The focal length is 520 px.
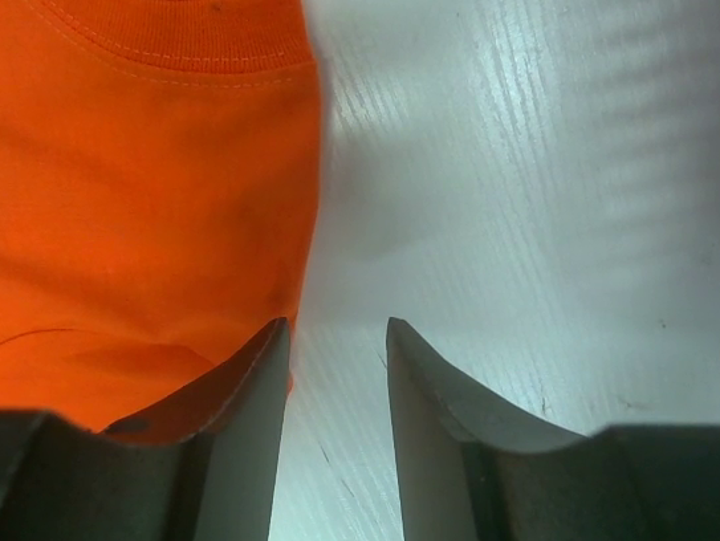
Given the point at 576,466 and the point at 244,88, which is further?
the point at 244,88

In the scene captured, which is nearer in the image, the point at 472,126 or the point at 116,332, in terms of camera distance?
the point at 472,126

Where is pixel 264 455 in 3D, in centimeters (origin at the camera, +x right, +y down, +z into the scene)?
(-2.0, 3.8, 10.6)

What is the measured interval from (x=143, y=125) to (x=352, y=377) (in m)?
0.109

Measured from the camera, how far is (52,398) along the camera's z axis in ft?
0.649

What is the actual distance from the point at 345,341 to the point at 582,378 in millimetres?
81

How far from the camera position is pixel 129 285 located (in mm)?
178

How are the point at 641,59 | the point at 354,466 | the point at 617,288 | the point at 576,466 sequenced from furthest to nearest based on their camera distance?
the point at 354,466, the point at 617,288, the point at 641,59, the point at 576,466

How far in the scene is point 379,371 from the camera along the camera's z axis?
0.184 m

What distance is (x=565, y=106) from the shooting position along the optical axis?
0.150 m

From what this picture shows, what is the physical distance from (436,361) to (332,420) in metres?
0.096

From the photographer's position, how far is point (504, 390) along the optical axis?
7.08 inches

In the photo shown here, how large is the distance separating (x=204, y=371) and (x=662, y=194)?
0.158m

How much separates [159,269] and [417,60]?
0.108 meters

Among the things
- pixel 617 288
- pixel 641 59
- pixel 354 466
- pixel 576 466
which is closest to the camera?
pixel 576 466

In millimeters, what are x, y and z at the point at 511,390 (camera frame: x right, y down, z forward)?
(52, 41, 179)

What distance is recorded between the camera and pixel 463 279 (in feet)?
0.556

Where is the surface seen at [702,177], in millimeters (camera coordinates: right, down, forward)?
(98, -27, 151)

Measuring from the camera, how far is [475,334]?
17.5 centimetres

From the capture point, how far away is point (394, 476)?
19.7cm

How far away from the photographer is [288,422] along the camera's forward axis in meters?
0.196

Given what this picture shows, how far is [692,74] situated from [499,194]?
59mm

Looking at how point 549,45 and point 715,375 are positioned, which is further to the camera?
point 715,375
